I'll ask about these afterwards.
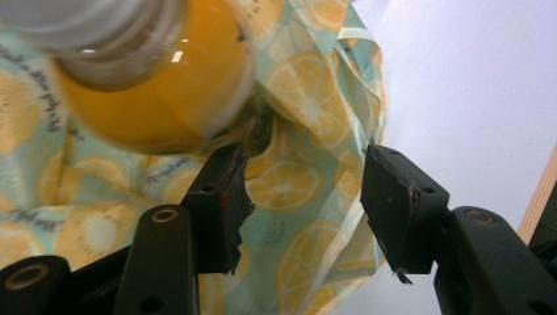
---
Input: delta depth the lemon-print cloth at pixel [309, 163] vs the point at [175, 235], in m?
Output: Behind the point at [175, 235], at a greater camera distance, sits the lemon-print cloth at pixel [309, 163], by 0.105 meters.
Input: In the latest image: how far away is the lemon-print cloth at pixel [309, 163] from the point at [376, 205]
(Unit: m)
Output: The lemon-print cloth at pixel [309, 163] lies at a distance from the point at [376, 205] of about 0.078 meters.
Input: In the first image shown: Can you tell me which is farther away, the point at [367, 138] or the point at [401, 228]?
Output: Between the point at [367, 138] and the point at [401, 228], the object deeper in the scene is the point at [367, 138].
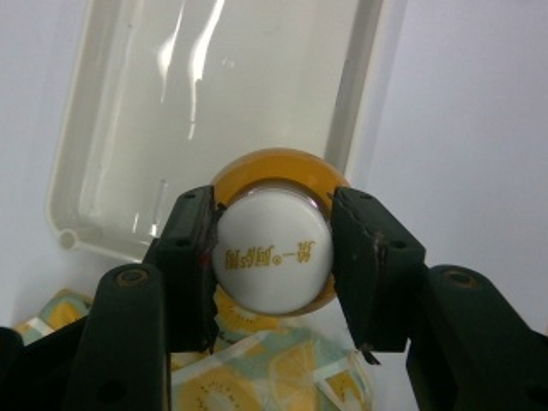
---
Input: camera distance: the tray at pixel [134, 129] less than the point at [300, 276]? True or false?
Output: False.
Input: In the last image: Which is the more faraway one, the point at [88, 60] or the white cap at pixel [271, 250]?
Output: Between the point at [88, 60] and the white cap at pixel [271, 250], the object deeper in the scene is the point at [88, 60].
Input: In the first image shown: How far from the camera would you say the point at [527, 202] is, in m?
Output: Measured from the camera, the point at [527, 202] is 0.186 meters away.
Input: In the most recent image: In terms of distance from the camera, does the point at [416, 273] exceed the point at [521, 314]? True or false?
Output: False.
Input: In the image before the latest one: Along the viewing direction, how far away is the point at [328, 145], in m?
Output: The image puts the point at [328, 145] at a depth of 0.150 meters.
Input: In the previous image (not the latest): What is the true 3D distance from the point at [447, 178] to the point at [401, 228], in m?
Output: The distance separating the point at [447, 178] and the point at [401, 228] is roughly 0.142 meters.
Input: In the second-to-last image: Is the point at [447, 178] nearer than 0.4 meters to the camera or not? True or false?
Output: True.
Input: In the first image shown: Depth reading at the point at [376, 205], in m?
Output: Looking through the camera, the point at [376, 205] is about 0.093 meters away.
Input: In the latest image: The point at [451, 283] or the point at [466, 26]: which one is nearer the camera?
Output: Between the point at [466, 26] and the point at [451, 283], the nearer to the camera turns out to be the point at [451, 283].
